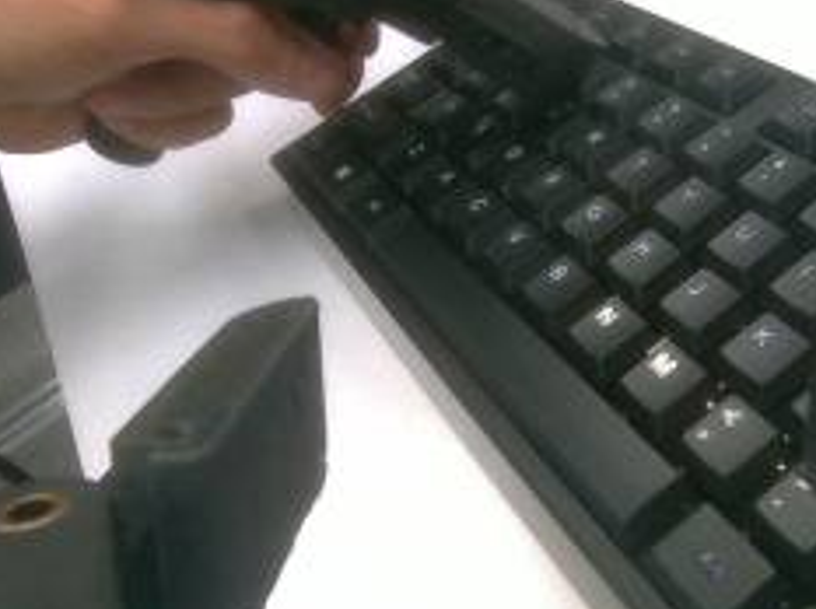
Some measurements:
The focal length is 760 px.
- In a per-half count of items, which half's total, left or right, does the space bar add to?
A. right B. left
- A
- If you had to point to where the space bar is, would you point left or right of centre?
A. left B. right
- B
